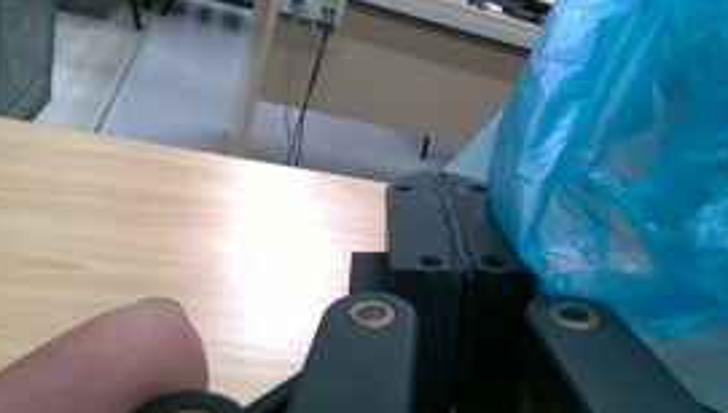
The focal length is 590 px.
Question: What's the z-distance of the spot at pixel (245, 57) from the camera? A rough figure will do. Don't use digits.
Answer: one hundred eighty-three centimetres

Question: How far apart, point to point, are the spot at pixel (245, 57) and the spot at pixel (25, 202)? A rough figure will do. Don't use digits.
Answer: one hundred fifty-one centimetres

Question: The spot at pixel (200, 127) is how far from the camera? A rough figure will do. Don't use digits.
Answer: two hundred twelve centimetres

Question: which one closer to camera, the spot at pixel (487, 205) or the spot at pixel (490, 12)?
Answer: the spot at pixel (487, 205)

